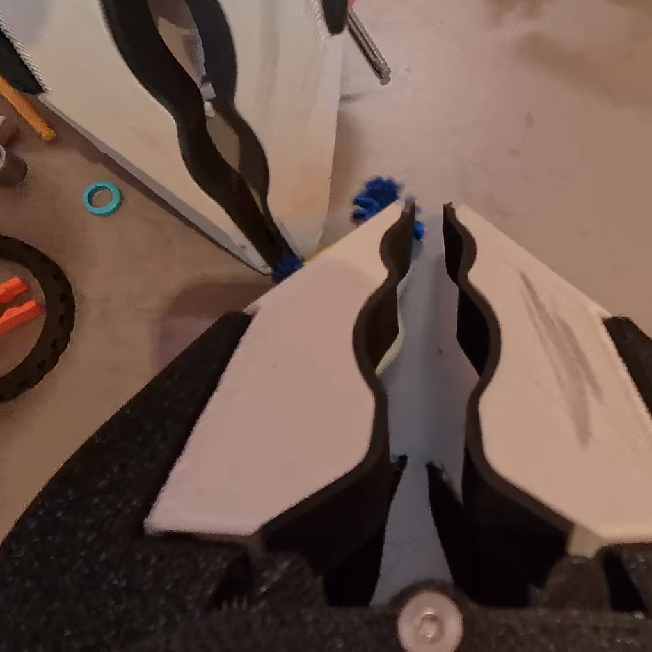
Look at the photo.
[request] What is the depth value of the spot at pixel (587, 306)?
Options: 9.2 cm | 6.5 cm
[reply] 9.2 cm
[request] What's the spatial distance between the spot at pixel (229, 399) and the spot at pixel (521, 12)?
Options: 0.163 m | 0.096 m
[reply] 0.163 m
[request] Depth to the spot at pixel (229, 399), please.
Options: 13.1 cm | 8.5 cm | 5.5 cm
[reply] 8.5 cm
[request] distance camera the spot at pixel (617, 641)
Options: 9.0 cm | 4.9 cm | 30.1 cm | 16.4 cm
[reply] 4.9 cm
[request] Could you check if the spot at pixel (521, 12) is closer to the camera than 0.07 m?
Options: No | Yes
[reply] No
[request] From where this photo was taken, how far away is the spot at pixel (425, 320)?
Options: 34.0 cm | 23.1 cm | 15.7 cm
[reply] 15.7 cm
